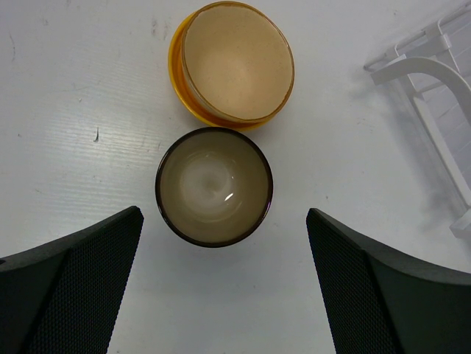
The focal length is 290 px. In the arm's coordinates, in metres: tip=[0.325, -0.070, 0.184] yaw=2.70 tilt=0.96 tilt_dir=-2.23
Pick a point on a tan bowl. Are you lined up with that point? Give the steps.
Tan bowl: pixel (215, 180)
Where the gripper would land if lowered vertically: (185, 201)
Gap right in the picture ≈ 0.032 m
Gap up in the picture ≈ 0.023 m
Picture right, in the arm's axes = (cos(yaw), sin(yaw)) = (cos(2.70), sin(2.70)) = (-0.904, 0.427)
Picture up, in the arm's axes = (-sin(yaw), cos(yaw)) = (-0.427, -0.904)
Move = gap right × picture right + gap up × picture up = 0.032 × (-0.904, 0.427) + 0.023 × (-0.427, -0.904) = (-0.039, -0.007) m
New position = tip + move = (0.325, -0.070) + (-0.039, -0.007) = (0.286, -0.077) m
Length of the move = √((-0.039)² + (-0.007)²) = 0.040 m
Lined up (within 0.02 m)? 0.040 ≥ 0.02, so no
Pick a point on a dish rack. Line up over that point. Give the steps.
Dish rack: pixel (437, 51)
Where the gripper would land if lowered vertically: (185, 201)
Gap right in the picture ≈ 0.234 m
Gap up in the picture ≈ 0.151 m
Picture right, in the arm's axes = (cos(yaw), sin(yaw)) = (cos(2.70), sin(2.70)) = (-0.904, 0.427)
Picture up, in the arm's axes = (-sin(yaw), cos(yaw)) = (-0.427, -0.904)
Move = gap right × picture right + gap up × picture up = 0.234 × (-0.904, 0.427) + 0.151 × (-0.427, -0.904) = (-0.276, -0.037) m
New position = tip + move = (0.325, -0.070) + (-0.276, -0.037) = (0.049, -0.107) m
Length of the move = √((-0.276)² + (-0.037)²) = 0.278 m
Lined up to begin with (within 0.02 m)? 0.278 ≥ 0.02, so no
